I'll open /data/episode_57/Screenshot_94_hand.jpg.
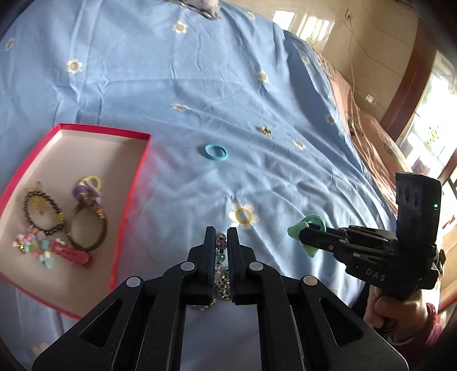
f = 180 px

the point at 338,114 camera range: 60 centimetres
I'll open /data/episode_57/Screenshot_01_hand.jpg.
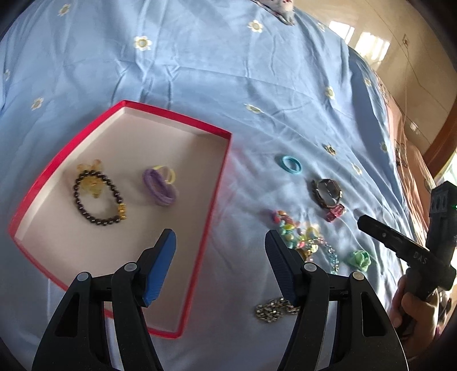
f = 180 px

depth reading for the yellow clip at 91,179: 16 centimetres
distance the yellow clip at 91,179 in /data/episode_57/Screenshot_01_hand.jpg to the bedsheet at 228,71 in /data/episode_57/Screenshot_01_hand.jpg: 42 centimetres
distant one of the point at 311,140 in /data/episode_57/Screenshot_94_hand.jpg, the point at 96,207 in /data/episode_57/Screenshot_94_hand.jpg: The point at 311,140 in /data/episode_57/Screenshot_94_hand.jpg
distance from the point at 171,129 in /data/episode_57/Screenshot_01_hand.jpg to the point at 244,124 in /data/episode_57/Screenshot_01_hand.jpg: 13 centimetres
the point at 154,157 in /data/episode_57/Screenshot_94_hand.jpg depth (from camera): 28 centimetres
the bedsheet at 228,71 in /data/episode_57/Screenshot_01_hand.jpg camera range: 39 centimetres
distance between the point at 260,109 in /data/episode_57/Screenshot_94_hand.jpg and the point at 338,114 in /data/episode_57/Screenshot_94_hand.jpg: 41 centimetres
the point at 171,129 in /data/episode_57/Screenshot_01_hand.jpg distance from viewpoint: 28 centimetres
